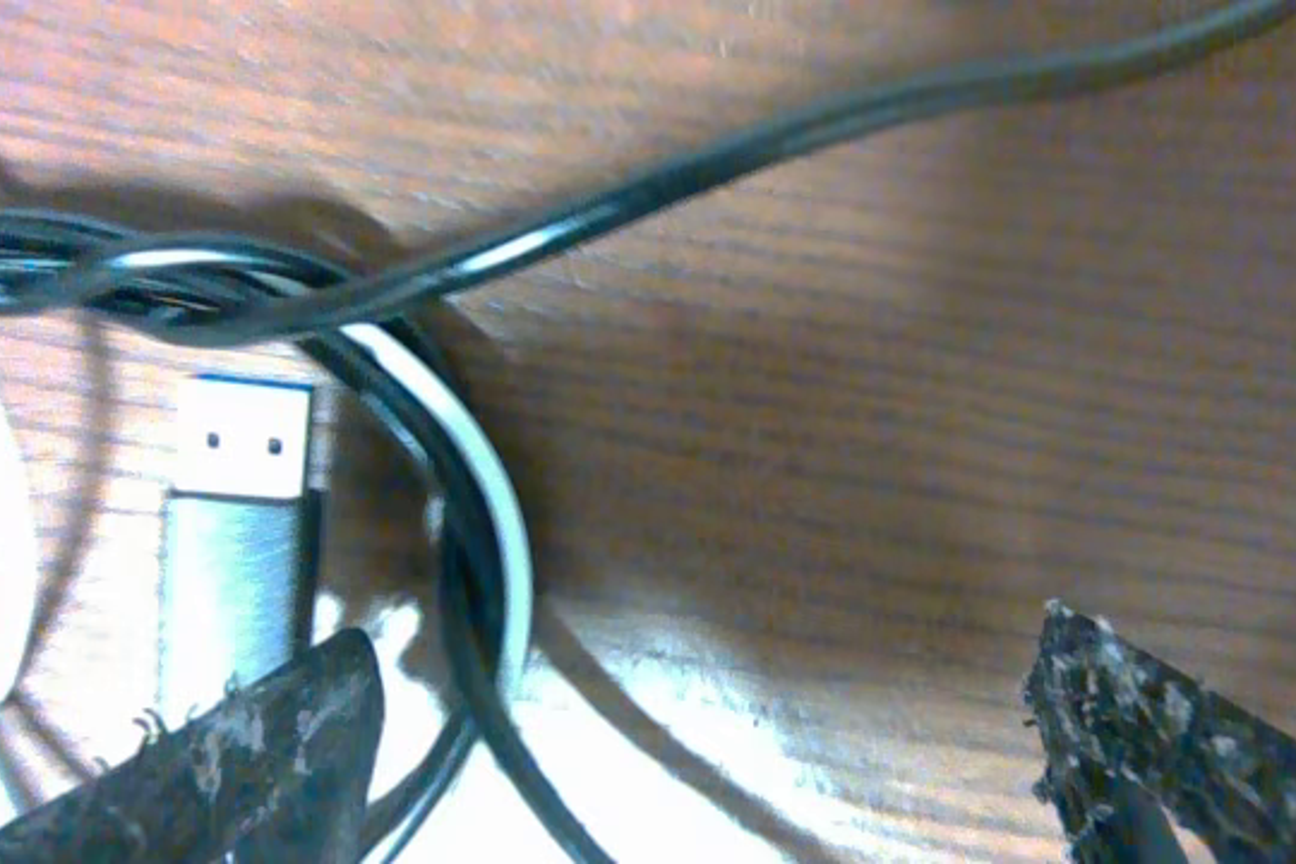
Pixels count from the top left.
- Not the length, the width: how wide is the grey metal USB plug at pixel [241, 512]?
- Width-wise, the grey metal USB plug at pixel [241, 512] comes in at 0.8 in.
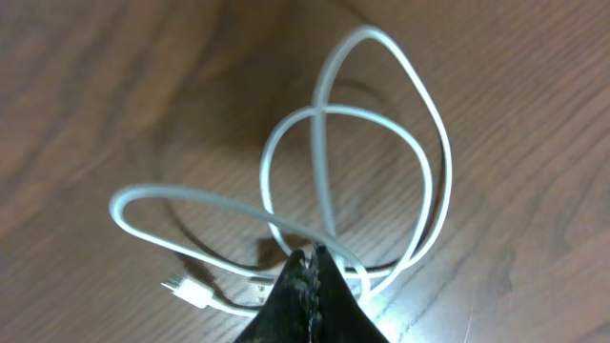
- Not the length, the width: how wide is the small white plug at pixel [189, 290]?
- Width-wise, the small white plug at pixel [189, 290] comes in at 0.5 in.
